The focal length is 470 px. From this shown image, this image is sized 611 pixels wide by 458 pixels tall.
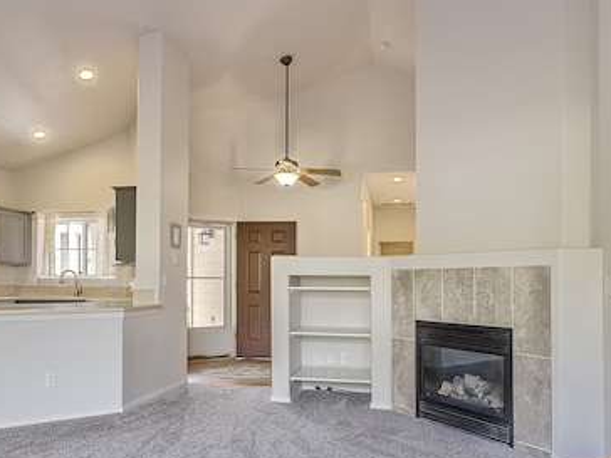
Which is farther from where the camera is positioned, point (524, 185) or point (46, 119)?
point (46, 119)

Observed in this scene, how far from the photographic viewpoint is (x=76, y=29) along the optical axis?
4455mm

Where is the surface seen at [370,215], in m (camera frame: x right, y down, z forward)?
(1.11, -0.20, 8.19)

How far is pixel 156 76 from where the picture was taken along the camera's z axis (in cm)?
476

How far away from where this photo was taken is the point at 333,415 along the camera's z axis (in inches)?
157

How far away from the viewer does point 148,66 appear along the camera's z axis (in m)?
4.80

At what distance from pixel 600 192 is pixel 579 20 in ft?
3.90

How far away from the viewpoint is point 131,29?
4673 millimetres

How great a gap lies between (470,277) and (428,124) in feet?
4.48

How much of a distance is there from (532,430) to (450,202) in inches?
70.7

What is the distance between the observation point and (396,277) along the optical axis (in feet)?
13.7

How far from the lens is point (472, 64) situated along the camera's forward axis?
12.7 ft

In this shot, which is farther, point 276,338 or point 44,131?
point 44,131

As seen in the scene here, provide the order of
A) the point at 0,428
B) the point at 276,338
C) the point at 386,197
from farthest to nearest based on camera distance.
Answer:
the point at 386,197, the point at 276,338, the point at 0,428

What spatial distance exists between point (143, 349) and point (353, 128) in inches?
163

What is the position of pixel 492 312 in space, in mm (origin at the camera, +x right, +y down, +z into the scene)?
(1343, 611, 3387)

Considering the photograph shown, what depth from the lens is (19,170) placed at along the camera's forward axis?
23.4 feet

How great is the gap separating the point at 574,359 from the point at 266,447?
209 centimetres

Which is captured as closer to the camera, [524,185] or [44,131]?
[524,185]

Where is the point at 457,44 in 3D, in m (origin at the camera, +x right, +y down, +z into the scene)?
(1.23, -1.48, 3.99)

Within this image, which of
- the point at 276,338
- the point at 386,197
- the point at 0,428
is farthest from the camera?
the point at 386,197

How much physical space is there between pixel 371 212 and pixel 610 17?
5.94m

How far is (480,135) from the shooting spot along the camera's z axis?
377 cm
